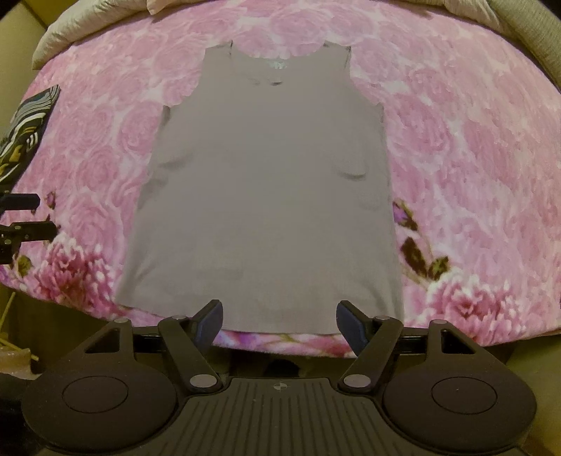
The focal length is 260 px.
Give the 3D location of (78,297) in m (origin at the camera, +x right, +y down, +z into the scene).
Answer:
(-0.313, 0.086, 0.302)

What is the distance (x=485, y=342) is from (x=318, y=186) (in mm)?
312

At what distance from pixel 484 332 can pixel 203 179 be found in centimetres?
42.5

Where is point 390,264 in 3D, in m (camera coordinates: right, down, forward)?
(0.125, 0.027, 0.284)

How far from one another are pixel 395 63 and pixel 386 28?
0.132 metres

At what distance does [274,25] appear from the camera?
39.8 cm

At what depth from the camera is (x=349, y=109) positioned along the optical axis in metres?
0.346

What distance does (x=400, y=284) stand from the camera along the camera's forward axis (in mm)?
276

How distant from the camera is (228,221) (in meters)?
0.307

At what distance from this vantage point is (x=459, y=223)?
0.929ft

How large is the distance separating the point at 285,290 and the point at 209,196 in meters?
0.148

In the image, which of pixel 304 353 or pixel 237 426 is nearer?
pixel 237 426

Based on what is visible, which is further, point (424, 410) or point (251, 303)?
point (251, 303)

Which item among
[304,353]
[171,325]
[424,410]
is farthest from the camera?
[304,353]

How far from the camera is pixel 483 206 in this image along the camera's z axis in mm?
279

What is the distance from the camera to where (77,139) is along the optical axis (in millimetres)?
362

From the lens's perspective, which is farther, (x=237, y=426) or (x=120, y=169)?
(x=120, y=169)

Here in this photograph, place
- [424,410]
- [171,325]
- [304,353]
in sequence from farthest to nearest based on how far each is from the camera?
[304,353], [171,325], [424,410]

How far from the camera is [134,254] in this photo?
30.1 centimetres

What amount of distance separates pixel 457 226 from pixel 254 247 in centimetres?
25.9

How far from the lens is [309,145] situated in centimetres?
33.1

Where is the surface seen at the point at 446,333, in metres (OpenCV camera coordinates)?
(0.057, 0.032, 0.074)

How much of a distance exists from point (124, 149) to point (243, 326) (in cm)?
32.7
